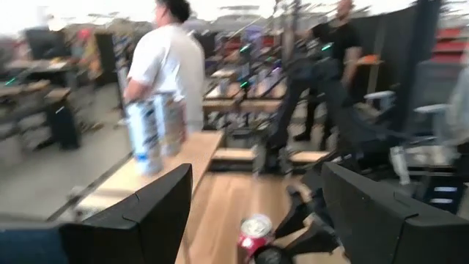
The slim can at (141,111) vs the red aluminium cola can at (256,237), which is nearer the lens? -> the red aluminium cola can
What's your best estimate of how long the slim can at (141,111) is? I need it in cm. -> 15.5 centimetres
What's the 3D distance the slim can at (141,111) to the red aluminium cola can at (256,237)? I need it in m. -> 0.319 metres
